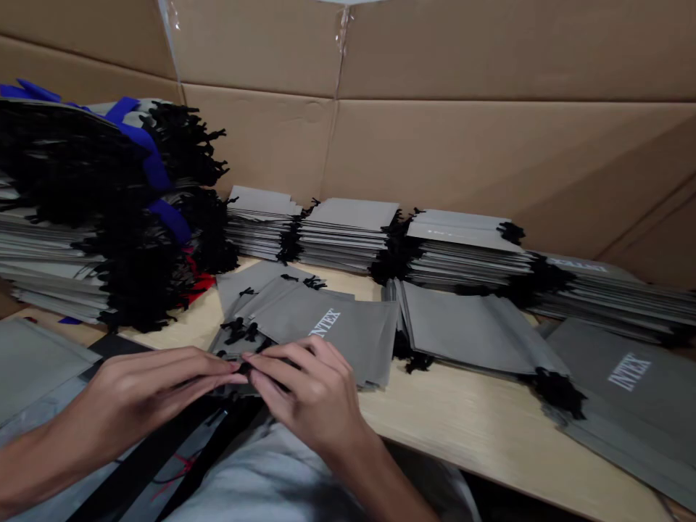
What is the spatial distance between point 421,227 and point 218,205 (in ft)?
1.386

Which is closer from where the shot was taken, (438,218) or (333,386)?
(333,386)

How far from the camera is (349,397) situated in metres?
0.229

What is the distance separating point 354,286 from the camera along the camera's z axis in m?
0.502

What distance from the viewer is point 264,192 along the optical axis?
2.084ft

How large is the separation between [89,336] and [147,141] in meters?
0.360

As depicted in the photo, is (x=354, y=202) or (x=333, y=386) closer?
(x=333, y=386)

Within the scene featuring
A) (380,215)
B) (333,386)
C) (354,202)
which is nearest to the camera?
(333,386)

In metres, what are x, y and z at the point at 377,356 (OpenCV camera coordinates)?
(0.035, 0.163, 0.310)

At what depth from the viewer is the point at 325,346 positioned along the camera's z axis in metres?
0.254

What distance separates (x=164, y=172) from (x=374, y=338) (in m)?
0.407

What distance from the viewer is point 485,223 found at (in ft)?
1.897

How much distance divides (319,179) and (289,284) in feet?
1.449

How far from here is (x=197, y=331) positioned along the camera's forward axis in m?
0.311

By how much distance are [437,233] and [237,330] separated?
0.439 m

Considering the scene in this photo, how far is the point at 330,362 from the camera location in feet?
0.778

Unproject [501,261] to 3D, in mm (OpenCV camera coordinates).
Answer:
(258, 0, 463)

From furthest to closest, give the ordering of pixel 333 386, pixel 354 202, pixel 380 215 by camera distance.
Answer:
1. pixel 354 202
2. pixel 380 215
3. pixel 333 386

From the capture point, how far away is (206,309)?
35.4 centimetres

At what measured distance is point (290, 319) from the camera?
0.333 m

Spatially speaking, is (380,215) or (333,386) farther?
(380,215)

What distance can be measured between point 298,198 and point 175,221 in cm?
44.9

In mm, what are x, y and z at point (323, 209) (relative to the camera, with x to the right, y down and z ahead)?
(-62, -168, 555)
